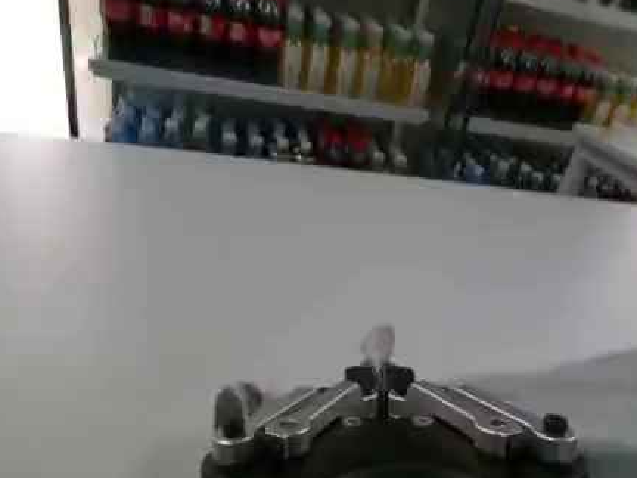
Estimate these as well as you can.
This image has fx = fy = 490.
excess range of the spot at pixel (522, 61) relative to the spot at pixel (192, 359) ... 1.08m.
